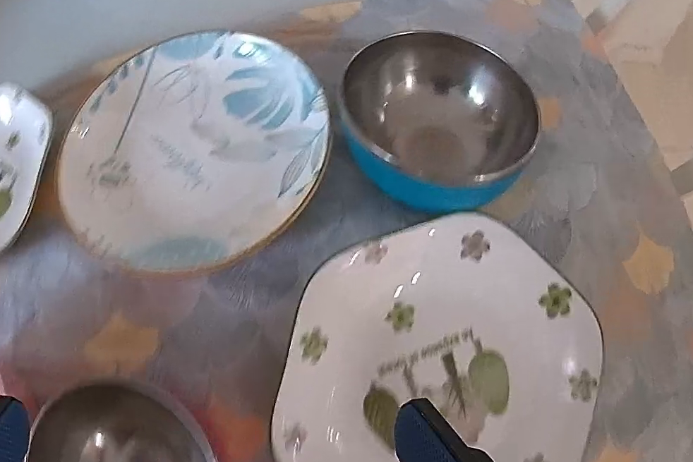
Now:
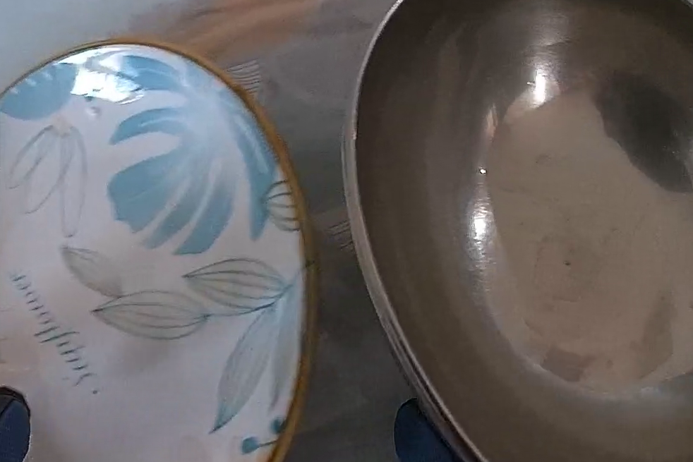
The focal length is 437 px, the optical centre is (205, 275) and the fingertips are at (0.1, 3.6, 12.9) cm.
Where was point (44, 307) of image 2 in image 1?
[175, 152]
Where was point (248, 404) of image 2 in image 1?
[297, 181]
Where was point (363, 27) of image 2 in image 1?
[351, 51]
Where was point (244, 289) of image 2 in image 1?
[296, 139]
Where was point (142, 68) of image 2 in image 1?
[254, 47]
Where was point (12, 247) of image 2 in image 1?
[152, 123]
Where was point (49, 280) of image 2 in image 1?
[180, 139]
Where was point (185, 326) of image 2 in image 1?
[263, 156]
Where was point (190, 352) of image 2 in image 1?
[266, 166]
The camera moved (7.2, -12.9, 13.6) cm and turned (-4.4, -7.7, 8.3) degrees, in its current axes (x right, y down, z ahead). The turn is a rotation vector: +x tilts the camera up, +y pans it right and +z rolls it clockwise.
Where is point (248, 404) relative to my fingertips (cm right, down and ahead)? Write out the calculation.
Match in image 1: (297, 181)
Lens distortion: small
Corrected for the turn = (297, 181) rotated by (4.4, 7.7, -8.3) degrees = (345, 124)
Parallax in y = 124 - 404 = -280 px
Pixels from centre = 124 - 275 = -151 px
Depth = (focal length * move down - pixels from centre * move ahead) / parallax = (437 * (-12.9) - (-151) * 13.6) / (-280) = (-5637.3 - (-2053.6)) / (-280) = -3583.7 / (-280) = 12.8 cm
Right of the camera = (x - centre x) * depth / focal length = (248 - 205) * 12.8 / 437 = 1.3 cm
Down from the camera = (y - centre y) * depth / focal length = (404 - 275) * 12.8 / 437 = 3.8 cm
Offset = (right, down, depth) - fingertips = (1.3, 3.8, 12.8) - (0.1, 3.6, 12.9) = (1.2, 0.2, -0.1) cm
Between the fingers? yes
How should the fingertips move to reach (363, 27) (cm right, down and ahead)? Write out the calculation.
Match in image 1: (351, 51)
Lens distortion: too large to triangulate
Depth by eye: about 12.9 cm
Right of the camera: about 5.6 cm
Down from the camera: about -8.8 cm
Offset = (right, down, depth) - fingertips = (5.6, -8.8, 12.9) - (0.1, 3.6, 12.9) = (5.5, -12.4, 0.0) cm
Between the fingers? no
